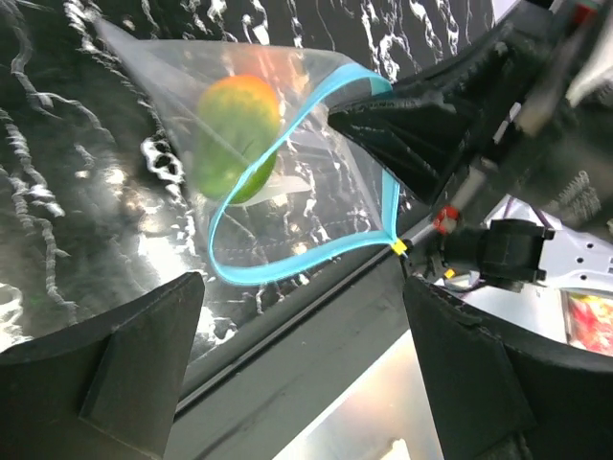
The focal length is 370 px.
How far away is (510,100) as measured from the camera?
0.132 m

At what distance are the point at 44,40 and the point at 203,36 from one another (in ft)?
0.400

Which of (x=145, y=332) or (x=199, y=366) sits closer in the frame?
(x=145, y=332)

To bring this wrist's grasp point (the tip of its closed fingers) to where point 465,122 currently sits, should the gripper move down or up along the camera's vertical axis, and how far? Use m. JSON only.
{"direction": "up", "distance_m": 0.067}

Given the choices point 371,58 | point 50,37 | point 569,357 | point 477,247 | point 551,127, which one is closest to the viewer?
point 569,357

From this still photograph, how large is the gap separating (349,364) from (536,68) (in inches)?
16.41

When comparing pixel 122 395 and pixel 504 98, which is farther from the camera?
pixel 504 98

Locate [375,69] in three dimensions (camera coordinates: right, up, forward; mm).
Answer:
(83, 199, 451)

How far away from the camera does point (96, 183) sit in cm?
29.6

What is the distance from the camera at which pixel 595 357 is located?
7.0cm

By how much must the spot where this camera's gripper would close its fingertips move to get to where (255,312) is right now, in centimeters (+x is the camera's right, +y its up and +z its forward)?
(-5.3, -6.4, 24.3)

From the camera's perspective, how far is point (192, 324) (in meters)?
0.133

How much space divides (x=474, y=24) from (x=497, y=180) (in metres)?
0.528

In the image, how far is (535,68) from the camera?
0.395 feet

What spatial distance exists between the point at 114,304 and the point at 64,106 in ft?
0.525

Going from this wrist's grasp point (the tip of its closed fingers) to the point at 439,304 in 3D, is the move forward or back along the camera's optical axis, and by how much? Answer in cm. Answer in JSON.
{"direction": "back", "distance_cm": 3.8}

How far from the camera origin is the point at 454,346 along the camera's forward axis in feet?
0.328

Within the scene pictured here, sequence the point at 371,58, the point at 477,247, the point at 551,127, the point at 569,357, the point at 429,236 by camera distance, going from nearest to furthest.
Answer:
1. the point at 569,357
2. the point at 551,127
3. the point at 371,58
4. the point at 477,247
5. the point at 429,236

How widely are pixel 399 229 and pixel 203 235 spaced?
0.908 ft

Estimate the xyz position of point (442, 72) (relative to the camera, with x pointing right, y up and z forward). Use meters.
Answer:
(0.062, 0.074, 0.170)

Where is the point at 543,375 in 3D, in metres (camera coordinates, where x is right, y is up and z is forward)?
(0.041, -0.024, 0.064)

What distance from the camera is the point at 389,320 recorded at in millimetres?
509

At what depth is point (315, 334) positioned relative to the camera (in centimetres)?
43.9

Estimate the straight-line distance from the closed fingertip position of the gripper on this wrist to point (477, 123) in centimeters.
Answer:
9.5

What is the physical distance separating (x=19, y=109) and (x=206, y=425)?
0.318 meters

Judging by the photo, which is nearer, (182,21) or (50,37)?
(50,37)

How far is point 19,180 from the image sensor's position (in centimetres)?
26.7
